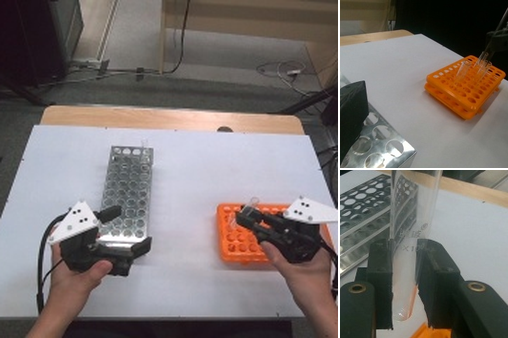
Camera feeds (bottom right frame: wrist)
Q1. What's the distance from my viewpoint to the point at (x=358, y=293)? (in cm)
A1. 6.7 centimeters

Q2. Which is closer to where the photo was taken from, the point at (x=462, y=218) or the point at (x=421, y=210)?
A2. the point at (x=421, y=210)

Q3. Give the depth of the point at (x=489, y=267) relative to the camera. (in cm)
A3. 32.6 centimeters

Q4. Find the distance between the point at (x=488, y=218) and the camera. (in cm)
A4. 41.8 centimeters

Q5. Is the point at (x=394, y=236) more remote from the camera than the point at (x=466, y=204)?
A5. nope

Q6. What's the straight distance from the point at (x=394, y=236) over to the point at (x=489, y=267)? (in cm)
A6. 26.8 centimeters

